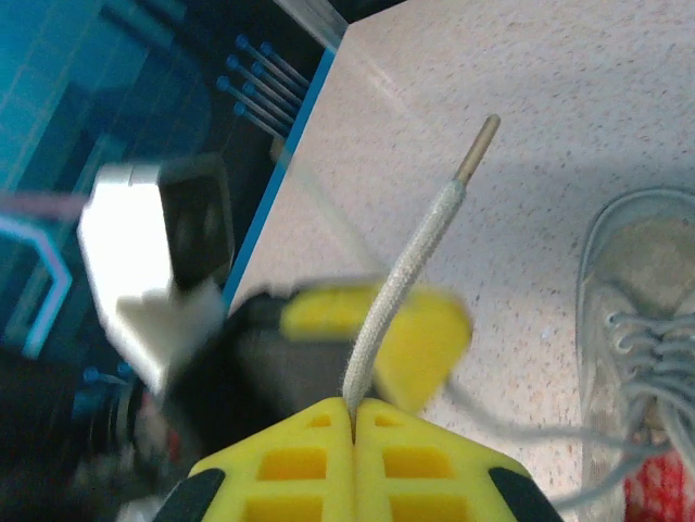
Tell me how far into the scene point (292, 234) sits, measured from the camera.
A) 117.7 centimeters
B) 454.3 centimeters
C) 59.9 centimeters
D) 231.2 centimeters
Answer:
C
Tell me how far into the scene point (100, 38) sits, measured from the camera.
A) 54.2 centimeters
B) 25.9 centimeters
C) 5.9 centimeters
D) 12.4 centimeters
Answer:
A
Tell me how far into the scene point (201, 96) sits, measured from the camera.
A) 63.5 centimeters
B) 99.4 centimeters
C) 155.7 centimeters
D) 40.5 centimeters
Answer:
A
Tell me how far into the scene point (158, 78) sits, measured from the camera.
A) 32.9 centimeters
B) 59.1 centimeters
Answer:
B
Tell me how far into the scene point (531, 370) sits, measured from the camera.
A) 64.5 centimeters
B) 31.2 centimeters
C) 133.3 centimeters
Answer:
B
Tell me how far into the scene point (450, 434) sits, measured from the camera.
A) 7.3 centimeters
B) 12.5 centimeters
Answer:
A
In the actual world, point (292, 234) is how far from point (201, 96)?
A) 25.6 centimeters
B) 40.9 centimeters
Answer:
A
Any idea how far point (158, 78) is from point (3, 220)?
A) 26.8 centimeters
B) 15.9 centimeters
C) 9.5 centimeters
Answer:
A
